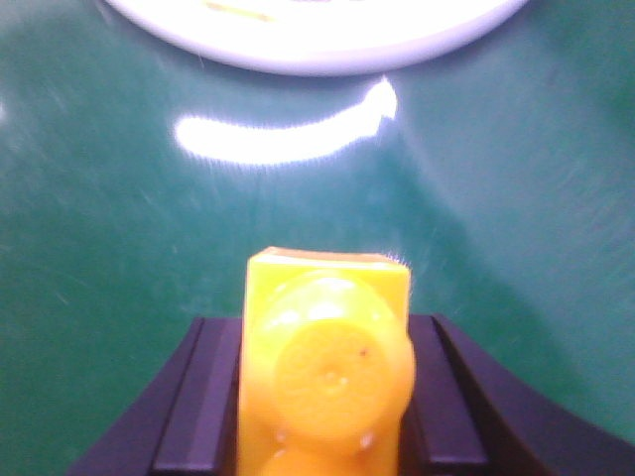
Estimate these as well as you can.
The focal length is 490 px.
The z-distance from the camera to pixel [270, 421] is 9cm.
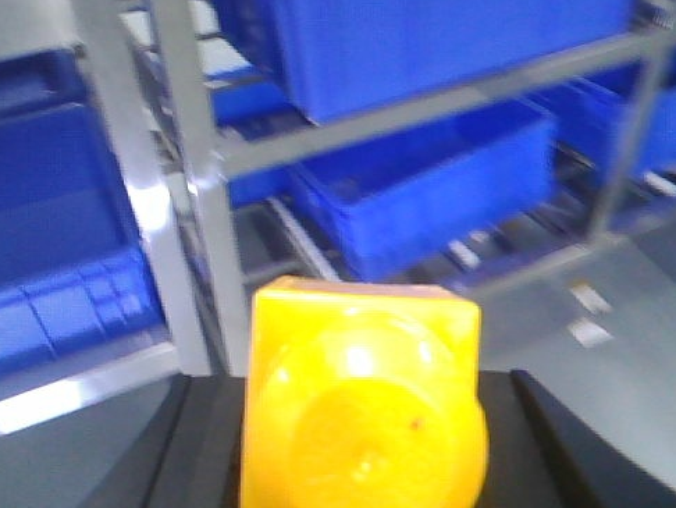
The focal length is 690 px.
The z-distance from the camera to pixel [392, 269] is 118cm.
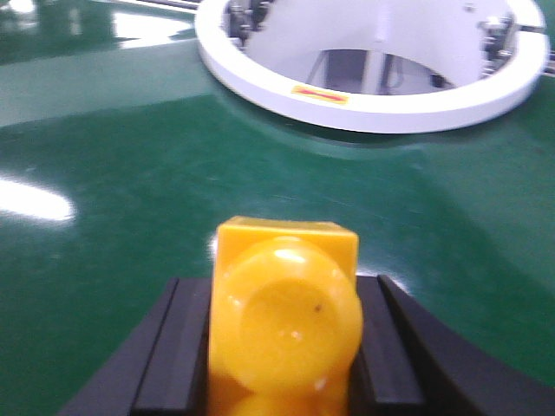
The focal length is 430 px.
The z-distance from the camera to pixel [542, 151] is 56cm.
